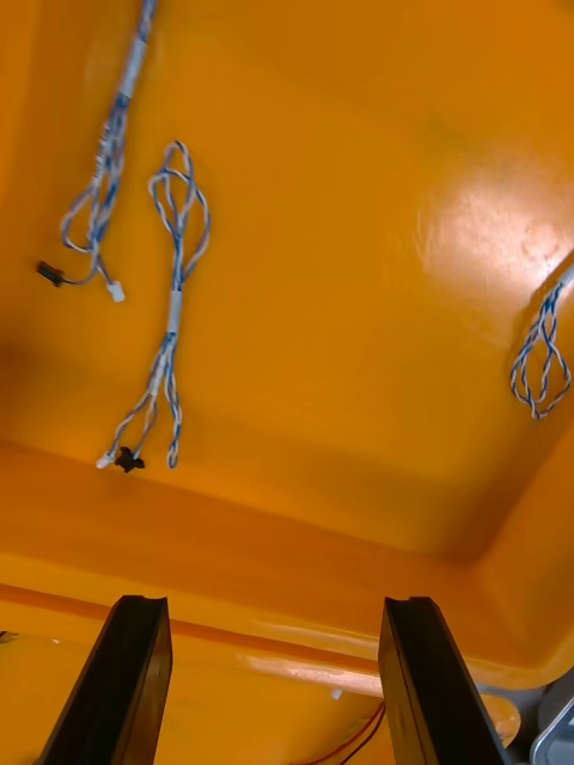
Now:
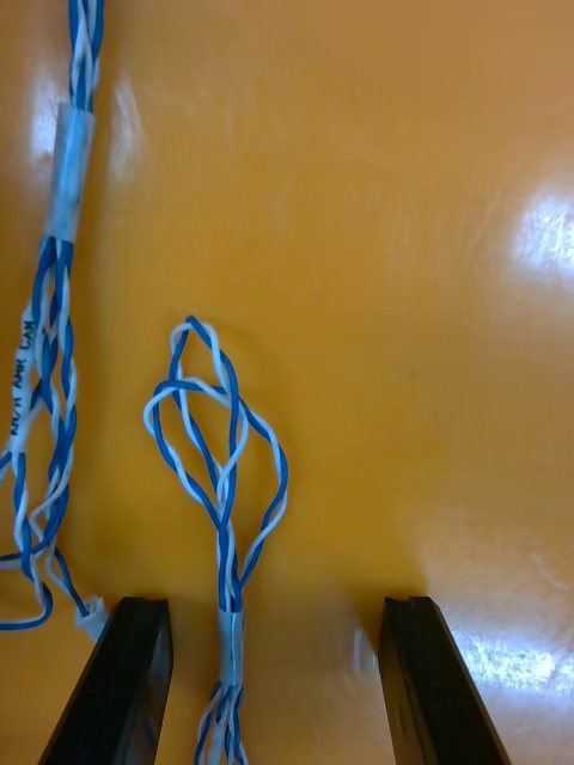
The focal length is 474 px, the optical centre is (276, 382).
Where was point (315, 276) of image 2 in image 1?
[231, 134]
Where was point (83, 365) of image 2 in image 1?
[124, 158]
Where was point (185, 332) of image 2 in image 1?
[173, 148]
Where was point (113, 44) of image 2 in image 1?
[157, 15]
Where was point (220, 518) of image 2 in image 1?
[178, 240]
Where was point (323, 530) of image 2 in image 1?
[223, 258]
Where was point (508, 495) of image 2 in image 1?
[307, 253]
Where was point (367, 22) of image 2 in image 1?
[263, 28]
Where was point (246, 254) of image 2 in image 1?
[203, 118]
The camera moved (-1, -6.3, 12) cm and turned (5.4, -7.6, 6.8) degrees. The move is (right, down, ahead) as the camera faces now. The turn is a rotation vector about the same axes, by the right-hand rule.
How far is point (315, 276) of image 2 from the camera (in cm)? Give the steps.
In image 1: (231, 134)
Lens distortion: small
Without the rotation = (231, 134) rotated by (-5.4, 7.6, -6.8) degrees = (269, 193)
Shift in y = 193 - 276 = -83 px
Pixels from centre = 193 - 382 = -189 px
Depth = (focal length * move down - pixels from centre * move ahead) / shift = (474 * (-6.3) - (-189) * 12) / (-83) = (-2986.2 - (-2268)) / (-83) = -718.2 / (-83) = 8.7 cm
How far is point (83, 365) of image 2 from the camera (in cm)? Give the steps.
In image 1: (124, 158)
Lens distortion: small
Without the rotation = (124, 158) rotated by (-5.4, 7.6, -6.8) degrees = (174, 231)
Shift in y = 231 - 365 = -134 px
Pixels from centre = 231 - 382 = -151 px
Depth = (focal length * move down - pixels from centre * move ahead) / shift = (474 * (-6.3) - (-151) * 12) / (-134) = (-2986.2 - (-1812)) / (-134) = -1174.2 / (-134) = 8.8 cm
